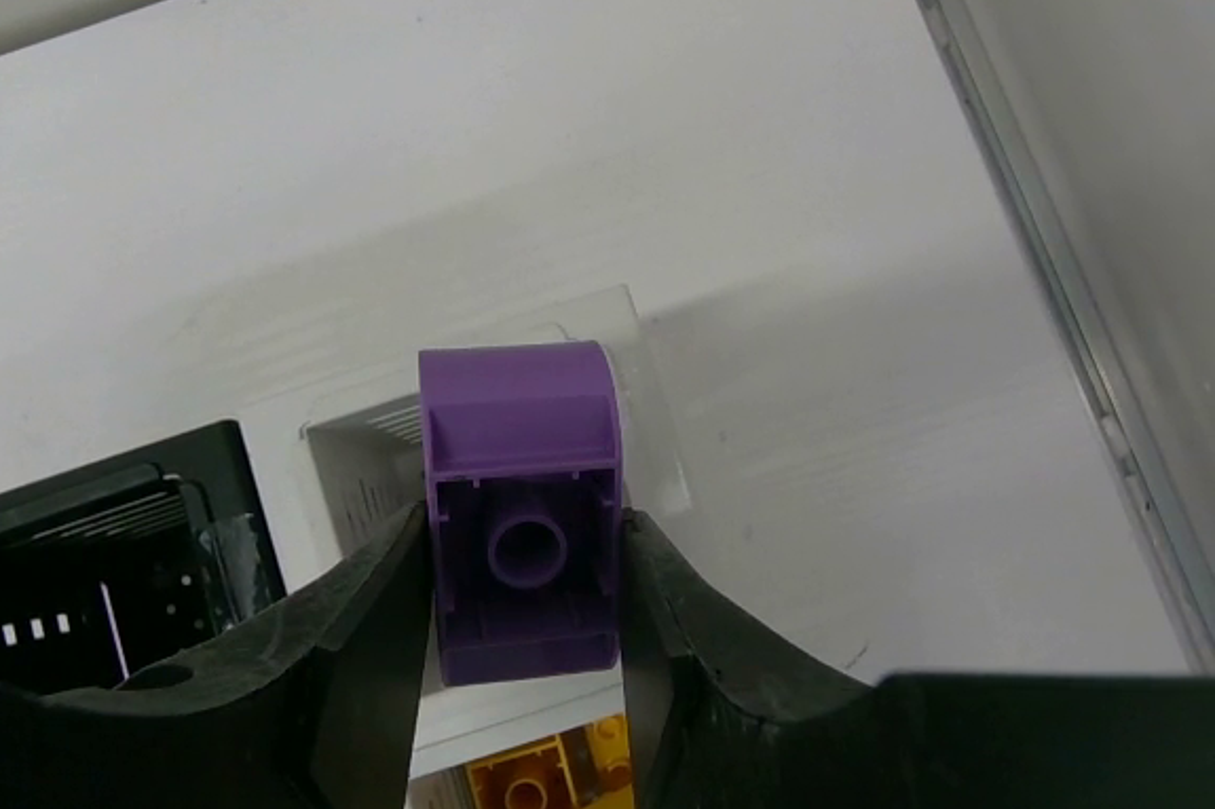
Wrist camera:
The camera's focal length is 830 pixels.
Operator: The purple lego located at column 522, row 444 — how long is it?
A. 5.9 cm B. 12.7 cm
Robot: A
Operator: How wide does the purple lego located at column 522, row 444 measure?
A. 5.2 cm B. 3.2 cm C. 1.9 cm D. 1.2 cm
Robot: B
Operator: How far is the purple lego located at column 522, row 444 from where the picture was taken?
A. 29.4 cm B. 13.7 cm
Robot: B
